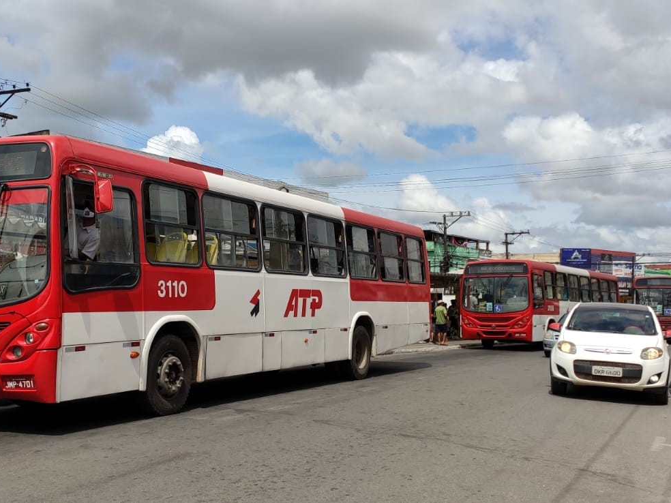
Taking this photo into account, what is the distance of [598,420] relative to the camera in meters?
10.4

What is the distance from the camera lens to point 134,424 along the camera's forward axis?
8.71 metres

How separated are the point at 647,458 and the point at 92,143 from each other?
6834 millimetres

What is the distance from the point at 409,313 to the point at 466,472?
10.6 meters

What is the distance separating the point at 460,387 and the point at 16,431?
7.94 m

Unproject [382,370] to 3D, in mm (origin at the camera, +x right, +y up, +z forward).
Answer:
(1040, -2650, 17282)

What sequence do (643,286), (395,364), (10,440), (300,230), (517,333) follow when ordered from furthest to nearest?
(643,286) > (517,333) > (395,364) > (300,230) > (10,440)

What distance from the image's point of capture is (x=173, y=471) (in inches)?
247

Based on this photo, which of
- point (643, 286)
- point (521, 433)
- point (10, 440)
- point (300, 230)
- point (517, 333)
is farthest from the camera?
point (643, 286)

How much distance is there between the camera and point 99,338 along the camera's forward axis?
327 inches

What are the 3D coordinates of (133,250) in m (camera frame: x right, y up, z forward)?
(-2.38, 0.01, 8.93)

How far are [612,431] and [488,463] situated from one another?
3.12m

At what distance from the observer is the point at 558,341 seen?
42.0 ft

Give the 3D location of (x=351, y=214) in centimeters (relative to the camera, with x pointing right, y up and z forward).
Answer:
(30, 71, 1486)

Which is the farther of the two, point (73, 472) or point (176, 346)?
point (176, 346)

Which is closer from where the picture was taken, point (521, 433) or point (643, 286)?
point (521, 433)

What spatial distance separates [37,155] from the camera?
26.5 ft

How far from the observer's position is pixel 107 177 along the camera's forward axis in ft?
28.2

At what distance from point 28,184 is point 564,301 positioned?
25.1 m

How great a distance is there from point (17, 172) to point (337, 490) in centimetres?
490

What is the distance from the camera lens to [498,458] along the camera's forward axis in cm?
744

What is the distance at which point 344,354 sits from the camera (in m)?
14.2
